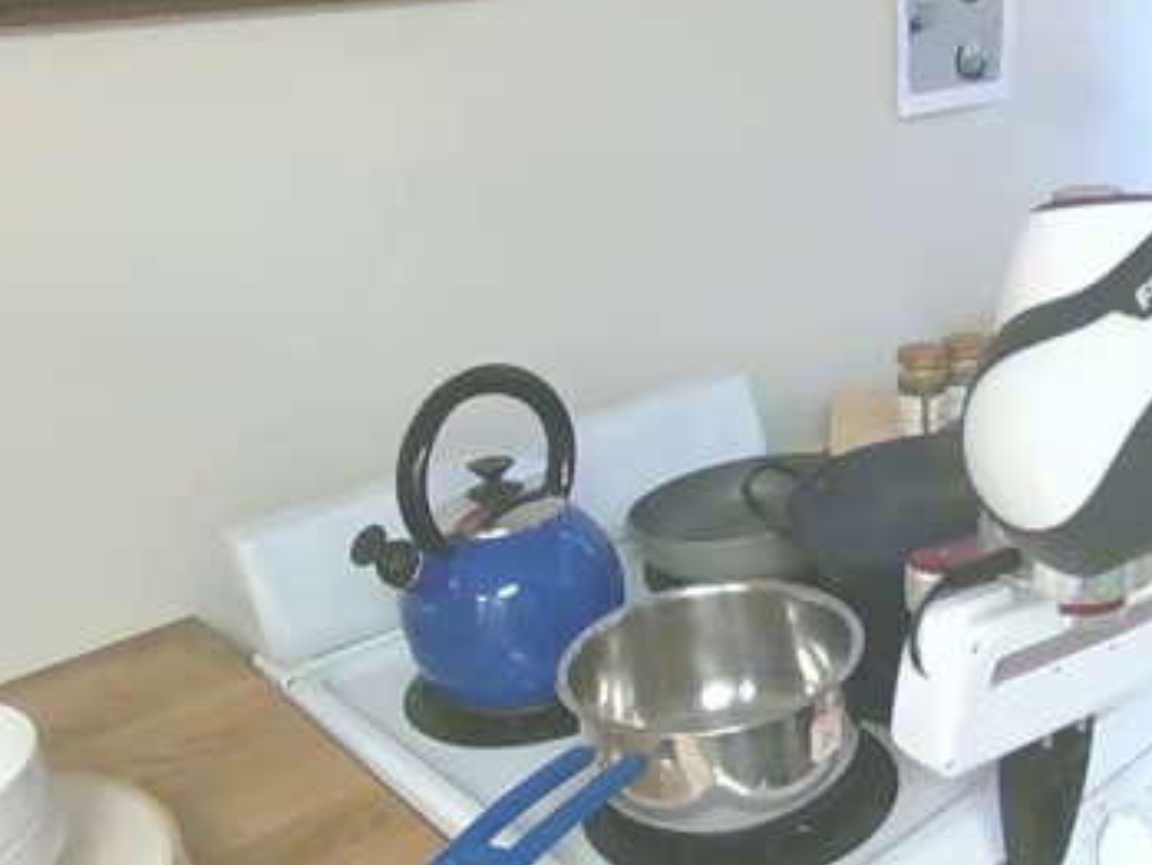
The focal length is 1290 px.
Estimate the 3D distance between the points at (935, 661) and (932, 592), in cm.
3.2
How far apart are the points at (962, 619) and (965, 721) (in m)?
0.047
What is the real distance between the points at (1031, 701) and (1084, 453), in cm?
20.2
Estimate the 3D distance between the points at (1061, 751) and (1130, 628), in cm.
7.1
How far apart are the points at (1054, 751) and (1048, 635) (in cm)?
7.2
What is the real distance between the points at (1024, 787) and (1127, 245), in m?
0.275
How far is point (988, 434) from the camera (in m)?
0.473
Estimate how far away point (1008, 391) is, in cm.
46.6
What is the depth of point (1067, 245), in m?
0.553
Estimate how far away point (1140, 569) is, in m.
0.596
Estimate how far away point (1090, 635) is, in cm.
63.4
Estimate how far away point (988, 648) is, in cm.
58.0
